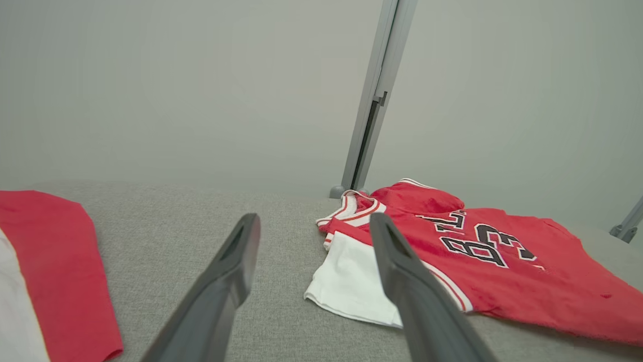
> Tell me how far into the scene point <75, 350> sits, measured from the camera. Answer in millimetres.
Approximately 164 mm.
> Tell me how far into the scene point <467, 185> sits, measured from the camera. Answer in millimetres.
Approximately 818 mm.
> Tell me how far into the scene point <362, 265> sits, measured from the camera. Answer in millimetres.
Approximately 269 mm.
> Tell me how far into the scene point <436, 226> sits, measured from the camera. Answer in millimetres.
Approximately 342 mm.
> Tell me how far into the scene point <162, 94> sits, measured from the camera. Answer in millimetres.
Approximately 625 mm.
> Tell me how far into the scene point <180, 68> sits, measured from the camera. Answer in millimetres.
Approximately 606 mm.
> How far away does point <267, 167> sit from the point where this was shot, in millimetres?
Approximately 731 mm.
